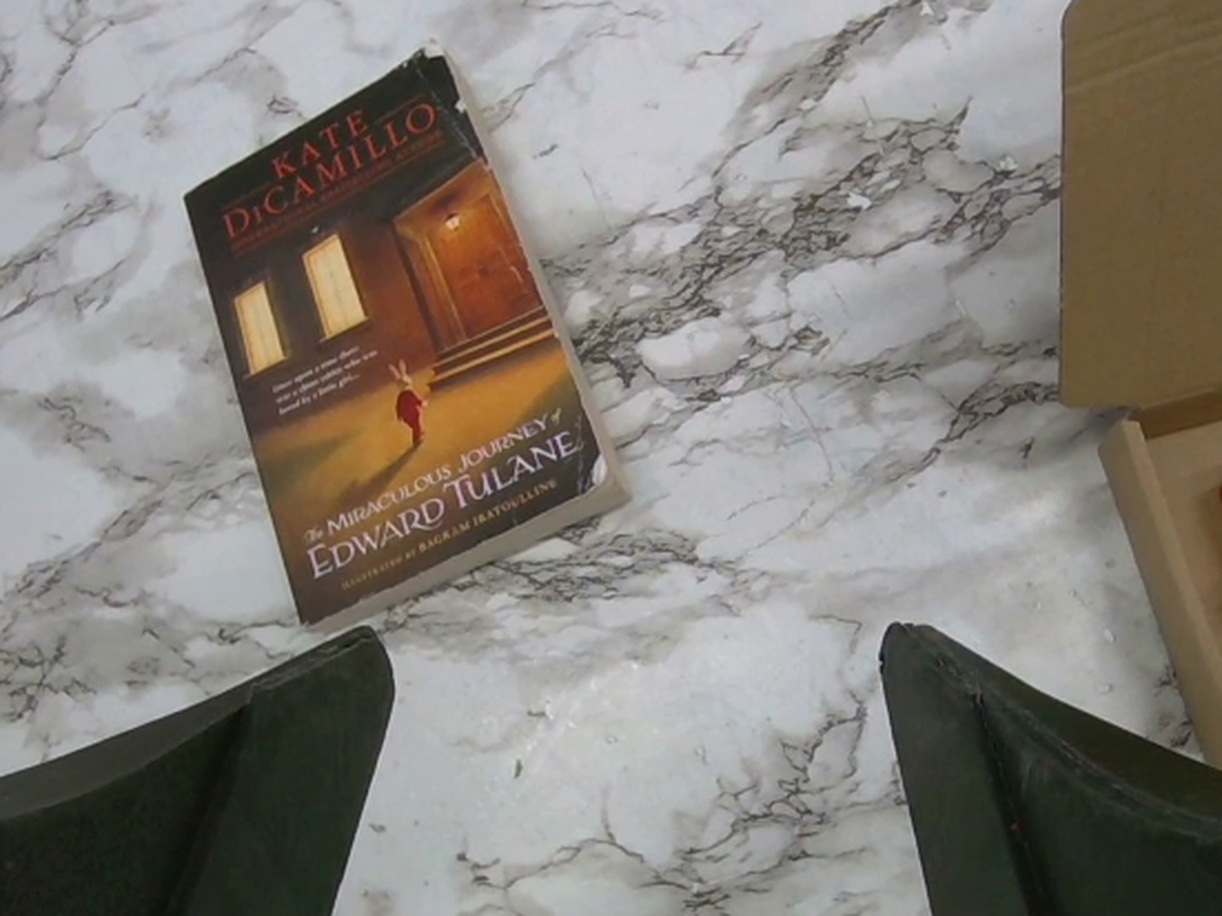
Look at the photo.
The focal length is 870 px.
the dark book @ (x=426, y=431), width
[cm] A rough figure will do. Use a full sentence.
The real-world width of the dark book @ (x=426, y=431) is close to 13 cm.

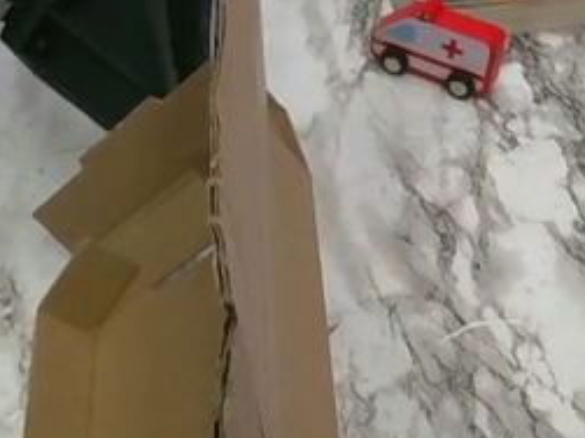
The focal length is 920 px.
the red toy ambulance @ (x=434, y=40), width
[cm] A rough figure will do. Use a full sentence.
The real-world width of the red toy ambulance @ (x=434, y=40) is close to 4 cm.

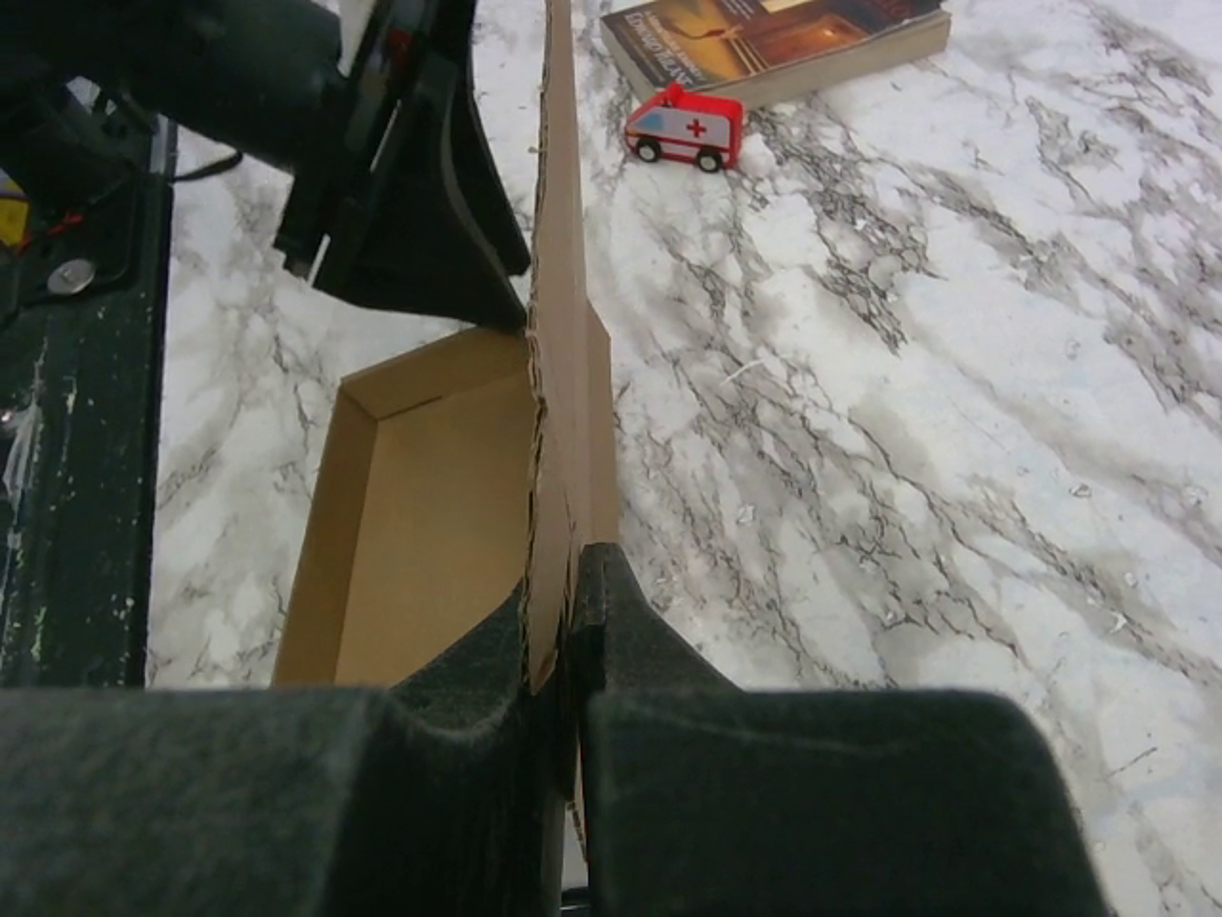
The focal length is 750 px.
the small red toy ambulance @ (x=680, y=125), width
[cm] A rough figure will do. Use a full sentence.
The real-world width of the small red toy ambulance @ (x=680, y=125) is close to 4 cm.

